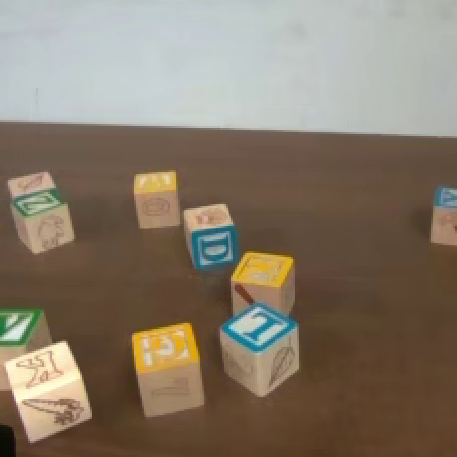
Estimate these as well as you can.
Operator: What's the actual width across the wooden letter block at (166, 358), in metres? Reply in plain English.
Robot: The physical width of the wooden letter block at (166, 358) comes out to 0.030 metres.
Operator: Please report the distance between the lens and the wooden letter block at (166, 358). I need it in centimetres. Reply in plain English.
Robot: The wooden letter block at (166, 358) sits 32.2 centimetres from the camera.
